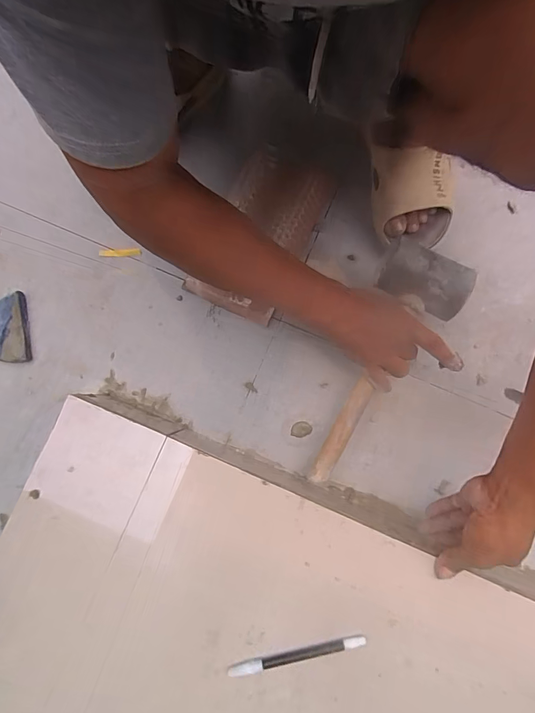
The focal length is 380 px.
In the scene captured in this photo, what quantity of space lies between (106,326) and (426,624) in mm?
530

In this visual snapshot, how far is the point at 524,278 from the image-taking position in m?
0.54

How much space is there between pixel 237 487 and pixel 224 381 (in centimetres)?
15.4

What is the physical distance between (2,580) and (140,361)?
0.28m

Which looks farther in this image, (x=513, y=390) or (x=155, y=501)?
(x=513, y=390)

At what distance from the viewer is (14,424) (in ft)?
1.70

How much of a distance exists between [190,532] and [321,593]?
0.15 m

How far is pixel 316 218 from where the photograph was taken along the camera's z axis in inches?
21.94

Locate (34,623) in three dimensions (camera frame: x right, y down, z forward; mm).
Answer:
(-243, 279, 401)

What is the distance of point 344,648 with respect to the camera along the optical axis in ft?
1.31

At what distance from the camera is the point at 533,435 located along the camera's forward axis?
0.32 m

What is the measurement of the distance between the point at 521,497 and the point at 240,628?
0.31 metres

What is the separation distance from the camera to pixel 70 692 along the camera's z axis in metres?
0.40

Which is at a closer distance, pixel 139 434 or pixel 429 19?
pixel 429 19

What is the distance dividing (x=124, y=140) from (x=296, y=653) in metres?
0.49

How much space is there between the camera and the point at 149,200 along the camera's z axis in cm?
32.4

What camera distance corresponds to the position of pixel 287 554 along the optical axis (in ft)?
1.36

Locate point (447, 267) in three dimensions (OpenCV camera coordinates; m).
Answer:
(0.205, -0.101, 0.437)

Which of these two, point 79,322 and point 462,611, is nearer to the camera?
point 462,611

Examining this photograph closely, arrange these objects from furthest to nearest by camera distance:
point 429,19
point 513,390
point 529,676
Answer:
point 513,390, point 529,676, point 429,19

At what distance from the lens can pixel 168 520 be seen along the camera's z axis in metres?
0.42

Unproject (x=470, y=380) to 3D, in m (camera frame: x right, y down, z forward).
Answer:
(0.283, 0.033, 0.536)

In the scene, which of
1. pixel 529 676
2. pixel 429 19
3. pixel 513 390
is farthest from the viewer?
pixel 513 390
